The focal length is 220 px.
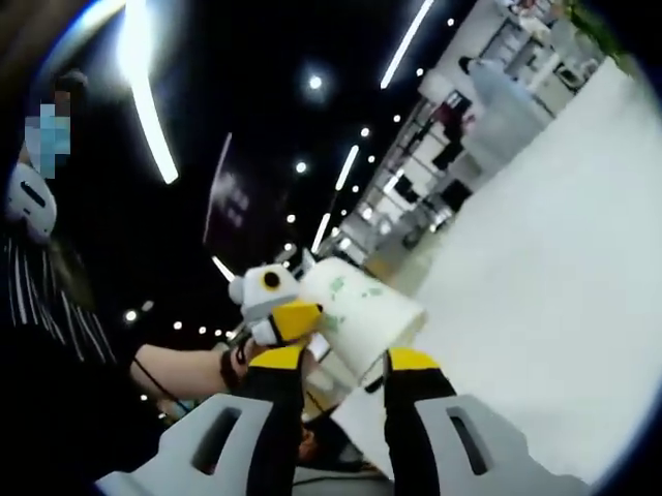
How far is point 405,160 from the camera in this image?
544.4 cm

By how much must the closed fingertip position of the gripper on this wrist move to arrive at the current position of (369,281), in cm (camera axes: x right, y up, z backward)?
(0.7, 3.5, -2.0)

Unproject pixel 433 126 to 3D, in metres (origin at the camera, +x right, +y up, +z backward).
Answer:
(2.390, 3.269, -4.707)

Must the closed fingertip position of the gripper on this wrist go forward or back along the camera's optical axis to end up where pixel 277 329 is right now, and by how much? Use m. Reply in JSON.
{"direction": "forward", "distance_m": 0.046}

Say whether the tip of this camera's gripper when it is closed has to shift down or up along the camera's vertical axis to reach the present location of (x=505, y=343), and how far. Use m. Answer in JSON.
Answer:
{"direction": "down", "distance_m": 0.081}

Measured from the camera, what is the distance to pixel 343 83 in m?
2.64

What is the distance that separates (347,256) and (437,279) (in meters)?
5.55

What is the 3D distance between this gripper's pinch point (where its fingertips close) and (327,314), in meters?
0.03

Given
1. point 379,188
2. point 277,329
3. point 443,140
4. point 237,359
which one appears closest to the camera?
point 277,329

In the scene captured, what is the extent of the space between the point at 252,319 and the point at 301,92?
3.04 metres

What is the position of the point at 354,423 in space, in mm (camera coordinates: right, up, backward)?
(28, -392, -390)

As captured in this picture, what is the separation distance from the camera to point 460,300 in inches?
18.21

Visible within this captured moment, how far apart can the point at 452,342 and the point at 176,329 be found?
17.005 feet

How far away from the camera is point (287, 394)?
0.07 metres

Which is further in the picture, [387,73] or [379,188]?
[379,188]

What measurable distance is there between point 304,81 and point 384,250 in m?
4.34

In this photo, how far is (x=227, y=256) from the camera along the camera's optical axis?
91.6 centimetres

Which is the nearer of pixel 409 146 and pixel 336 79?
pixel 336 79

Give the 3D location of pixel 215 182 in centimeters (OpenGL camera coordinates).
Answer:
(-51.0, 28.0, -75.0)

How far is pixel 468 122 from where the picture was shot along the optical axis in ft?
7.16

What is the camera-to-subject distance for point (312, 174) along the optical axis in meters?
4.14

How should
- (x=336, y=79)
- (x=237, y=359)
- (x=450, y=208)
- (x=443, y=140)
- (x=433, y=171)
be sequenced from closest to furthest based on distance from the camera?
(x=237, y=359), (x=336, y=79), (x=450, y=208), (x=443, y=140), (x=433, y=171)

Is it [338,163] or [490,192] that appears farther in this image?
[338,163]

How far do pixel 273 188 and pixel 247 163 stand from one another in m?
0.14

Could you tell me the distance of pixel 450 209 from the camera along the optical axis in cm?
444.8

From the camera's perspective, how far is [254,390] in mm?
67

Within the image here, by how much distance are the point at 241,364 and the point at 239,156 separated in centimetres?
66.6
